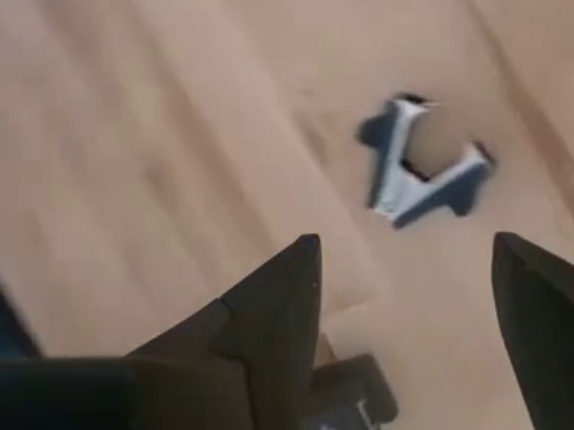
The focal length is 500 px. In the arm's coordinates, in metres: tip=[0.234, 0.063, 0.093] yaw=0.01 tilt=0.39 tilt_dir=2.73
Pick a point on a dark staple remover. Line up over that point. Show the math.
Dark staple remover: pixel (418, 177)
Where the gripper would land: (473, 176)
Offset right in the image ≈ -0.022 m
Offset up in the image ≈ -0.003 m
Image right, in the arm's axes = (cos(yaw), sin(yaw)) = (cos(0.01), sin(0.01)) = (1.000, 0.010)
Image up, in the arm's axes = (-sin(yaw), cos(yaw)) = (-0.010, 1.000)
Move = offset right * image right + offset up * image up = -0.022 * (1.000, 0.010) + (-0.003) * (-0.010, 1.000) = (-0.022, -0.003) m
New position = tip + move = (0.234, 0.063) + (-0.022, -0.003) = (0.212, 0.060) m
Length of the move = sqrt((-0.022)^2 + (-0.003)^2) = 0.022 m
Lined up already (within 0.02 m)? 0.022 >= 0.02, so no
